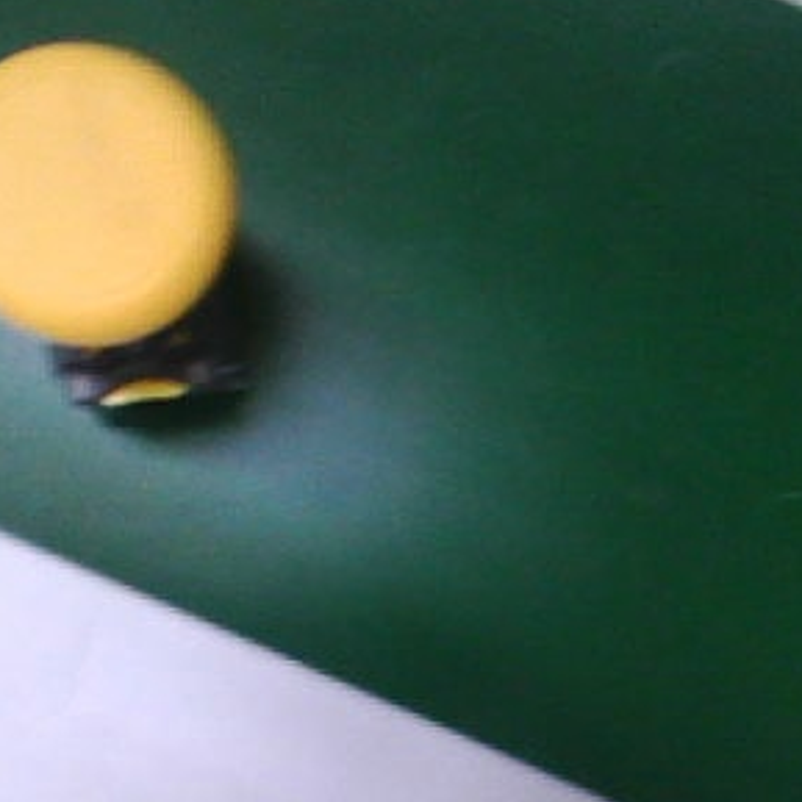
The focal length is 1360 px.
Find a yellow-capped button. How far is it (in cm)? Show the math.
Location: (76, 162)
Opposite edges: (18, 323), (149, 60)
Size in the image = √((149 − 18)² + (323 − 60)²) = 294 px
True size ≈ 3.8 cm
Distance = focal length × true size / size in the image = 1360 × 3.8 / 294 = 17.6 cm
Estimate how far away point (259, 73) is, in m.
0.242
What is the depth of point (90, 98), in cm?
17.3
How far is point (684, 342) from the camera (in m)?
0.242
